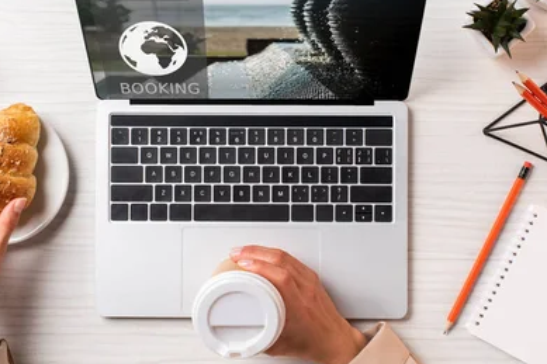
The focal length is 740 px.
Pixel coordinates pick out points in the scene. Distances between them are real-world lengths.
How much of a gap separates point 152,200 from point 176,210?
0.10ft

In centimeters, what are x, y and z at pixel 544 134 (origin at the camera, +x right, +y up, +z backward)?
(33, 6, -90)

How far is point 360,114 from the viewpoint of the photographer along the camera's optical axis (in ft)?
2.89

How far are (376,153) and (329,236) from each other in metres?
0.11

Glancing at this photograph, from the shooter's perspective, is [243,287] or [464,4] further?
[464,4]

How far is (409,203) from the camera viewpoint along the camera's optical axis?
903mm

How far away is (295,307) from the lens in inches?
31.6

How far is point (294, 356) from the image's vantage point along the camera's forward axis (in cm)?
86

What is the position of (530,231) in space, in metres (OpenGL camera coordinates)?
(0.31, -0.06, -0.90)

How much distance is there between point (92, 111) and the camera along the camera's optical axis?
89cm

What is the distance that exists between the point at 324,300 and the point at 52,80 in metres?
0.42

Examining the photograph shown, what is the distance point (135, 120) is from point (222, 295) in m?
0.26

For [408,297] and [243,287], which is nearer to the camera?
[243,287]

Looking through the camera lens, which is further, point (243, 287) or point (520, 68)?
point (520, 68)

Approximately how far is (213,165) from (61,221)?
200 millimetres

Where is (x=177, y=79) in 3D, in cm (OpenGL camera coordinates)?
(-11, 12, -85)

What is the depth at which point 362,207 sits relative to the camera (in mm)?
884

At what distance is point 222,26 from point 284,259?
273mm

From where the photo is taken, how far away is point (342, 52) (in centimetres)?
84

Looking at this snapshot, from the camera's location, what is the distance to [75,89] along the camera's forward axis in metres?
0.89

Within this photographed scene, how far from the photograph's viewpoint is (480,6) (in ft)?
2.82
